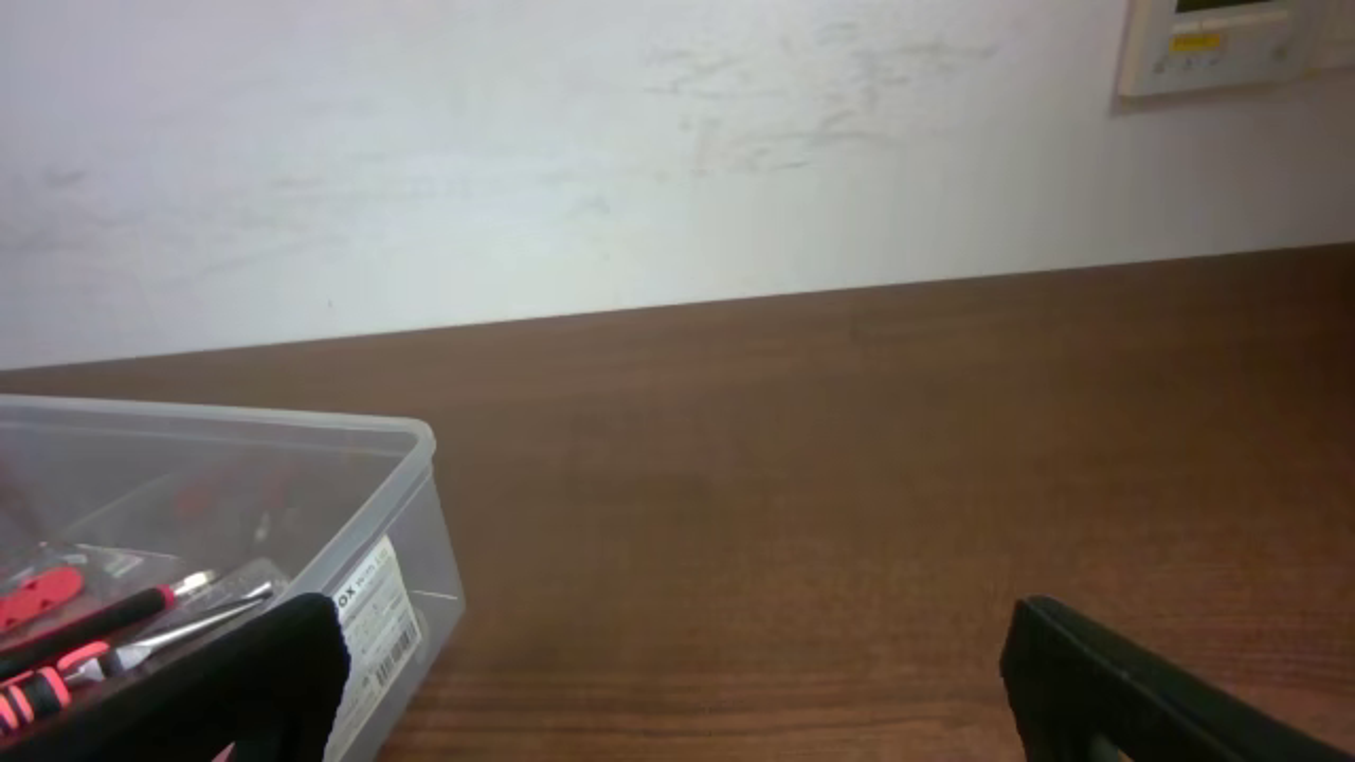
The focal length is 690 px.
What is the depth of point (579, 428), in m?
0.46
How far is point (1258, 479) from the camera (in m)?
0.35
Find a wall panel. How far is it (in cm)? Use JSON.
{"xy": [1241, 43], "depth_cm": 49.0}
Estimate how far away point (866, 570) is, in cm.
32.3
